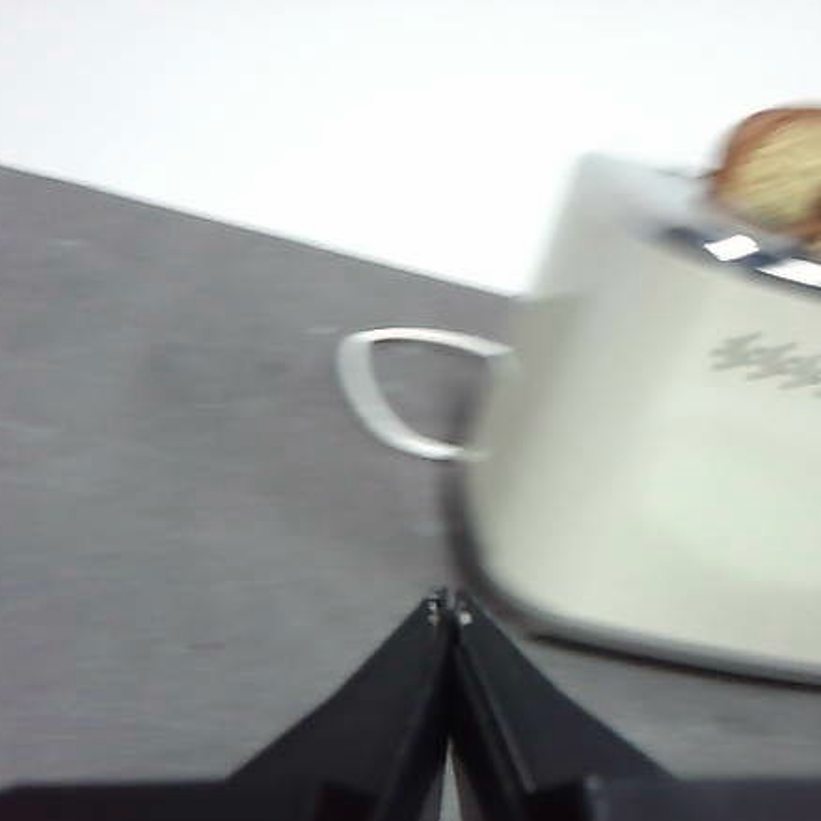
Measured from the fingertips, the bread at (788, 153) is 12.3 inches away.
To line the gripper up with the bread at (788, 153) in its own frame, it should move 5.7 inches right and 2.5 inches up.
